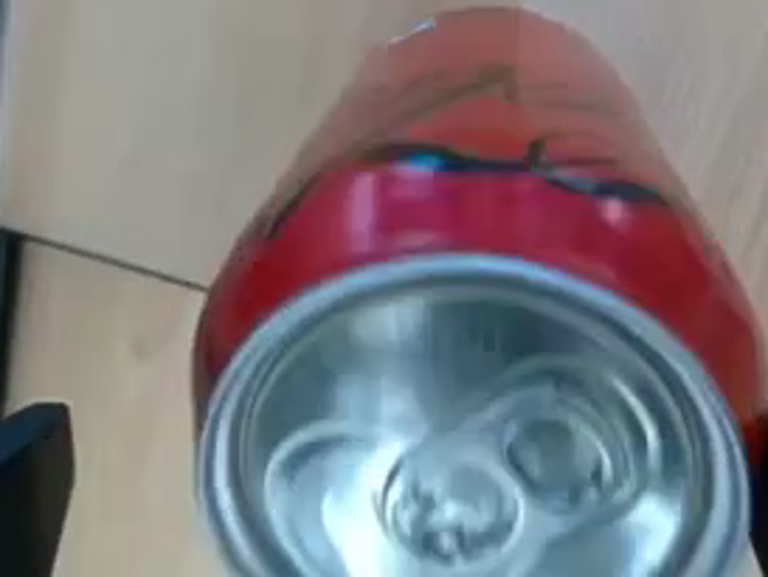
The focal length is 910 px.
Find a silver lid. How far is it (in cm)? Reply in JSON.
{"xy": [476, 479], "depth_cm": 9.1}
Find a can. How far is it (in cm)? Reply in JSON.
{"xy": [482, 367], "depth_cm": 8.8}
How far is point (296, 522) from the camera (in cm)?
9.4
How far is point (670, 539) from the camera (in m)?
0.088
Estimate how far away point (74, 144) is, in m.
0.217
